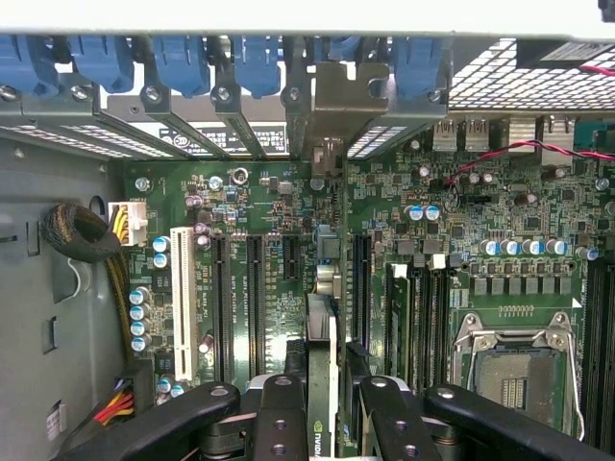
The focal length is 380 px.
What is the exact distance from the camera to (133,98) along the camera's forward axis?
110 mm

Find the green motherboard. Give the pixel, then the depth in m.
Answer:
(260, 191), 0.218 m

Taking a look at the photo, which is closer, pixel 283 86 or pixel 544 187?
pixel 283 86

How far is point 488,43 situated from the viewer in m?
0.100

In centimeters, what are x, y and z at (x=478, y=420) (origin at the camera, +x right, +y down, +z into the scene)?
(4.0, 4.3, 8.7)

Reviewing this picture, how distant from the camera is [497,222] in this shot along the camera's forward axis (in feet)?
0.733

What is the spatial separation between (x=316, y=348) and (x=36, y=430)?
122 millimetres

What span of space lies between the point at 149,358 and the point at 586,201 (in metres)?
0.276

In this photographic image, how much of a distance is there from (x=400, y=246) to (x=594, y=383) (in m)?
0.151

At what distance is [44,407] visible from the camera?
15.8 centimetres

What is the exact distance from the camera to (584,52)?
83 mm

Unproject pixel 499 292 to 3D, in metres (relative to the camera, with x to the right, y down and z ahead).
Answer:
(0.116, 0.035, 0.226)

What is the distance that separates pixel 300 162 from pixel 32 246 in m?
0.134

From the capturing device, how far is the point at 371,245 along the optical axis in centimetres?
22.0

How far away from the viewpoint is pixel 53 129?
0.124 m

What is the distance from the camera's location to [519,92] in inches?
6.06

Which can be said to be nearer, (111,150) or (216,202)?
(111,150)

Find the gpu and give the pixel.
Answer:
(321,331)

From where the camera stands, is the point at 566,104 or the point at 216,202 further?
the point at 216,202

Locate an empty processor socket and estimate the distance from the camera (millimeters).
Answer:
(514, 375), 229 millimeters
